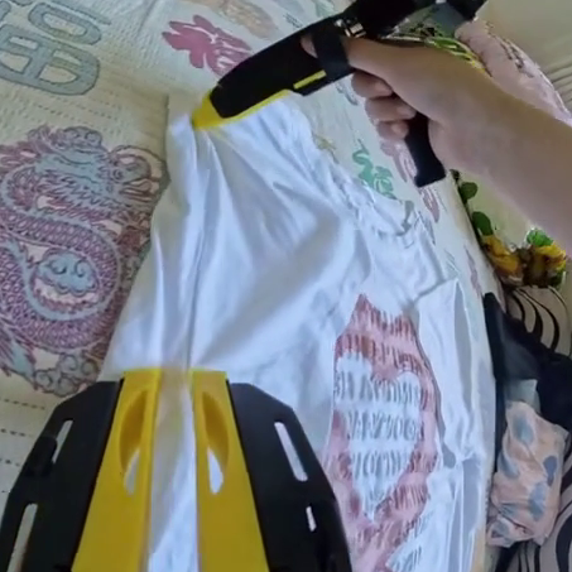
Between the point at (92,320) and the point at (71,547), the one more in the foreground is the point at (71,547).
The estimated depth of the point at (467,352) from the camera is 443mm.
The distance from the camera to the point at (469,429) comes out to 402mm.
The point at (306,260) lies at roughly 253mm from the camera.
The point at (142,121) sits 205mm from the camera.
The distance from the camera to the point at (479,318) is 615mm.
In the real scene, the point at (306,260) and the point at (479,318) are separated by 498mm, point to point.
